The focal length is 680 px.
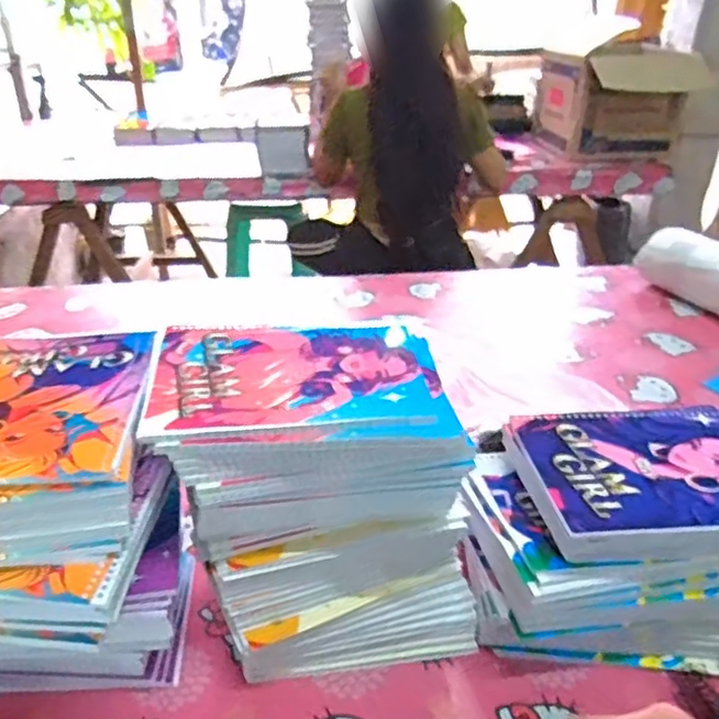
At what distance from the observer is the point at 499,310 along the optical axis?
123.6cm

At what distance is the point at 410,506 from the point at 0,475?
28.7 cm

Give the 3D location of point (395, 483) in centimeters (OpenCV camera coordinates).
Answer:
(2.5, 9.0, 48.8)

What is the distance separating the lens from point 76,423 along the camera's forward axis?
1.428ft

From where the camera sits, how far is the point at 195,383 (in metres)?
0.49

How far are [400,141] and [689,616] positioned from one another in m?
1.38

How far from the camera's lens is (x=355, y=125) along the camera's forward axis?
179.5 cm

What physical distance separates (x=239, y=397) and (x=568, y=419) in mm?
289

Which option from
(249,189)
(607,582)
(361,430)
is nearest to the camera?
(361,430)

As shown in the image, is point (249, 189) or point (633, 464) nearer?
point (633, 464)

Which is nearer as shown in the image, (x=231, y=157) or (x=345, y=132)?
(x=345, y=132)

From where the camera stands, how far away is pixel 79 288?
127.2 cm

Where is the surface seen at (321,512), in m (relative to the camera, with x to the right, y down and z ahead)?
(-0.029, 0.116, 0.501)

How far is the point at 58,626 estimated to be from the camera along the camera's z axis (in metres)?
0.41

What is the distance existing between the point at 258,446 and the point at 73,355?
190 millimetres

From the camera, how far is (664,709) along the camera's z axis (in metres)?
0.34

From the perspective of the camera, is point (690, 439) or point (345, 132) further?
point (345, 132)

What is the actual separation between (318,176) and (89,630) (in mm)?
1699

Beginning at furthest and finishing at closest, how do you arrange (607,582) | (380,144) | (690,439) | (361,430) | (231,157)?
(231,157)
(380,144)
(690,439)
(607,582)
(361,430)

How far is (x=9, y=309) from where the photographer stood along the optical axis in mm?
1171

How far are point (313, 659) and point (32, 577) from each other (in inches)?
9.61

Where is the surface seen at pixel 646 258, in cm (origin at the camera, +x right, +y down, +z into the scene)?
(50.6, -17.4, 128.3)

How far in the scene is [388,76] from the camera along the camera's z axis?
1.65 meters
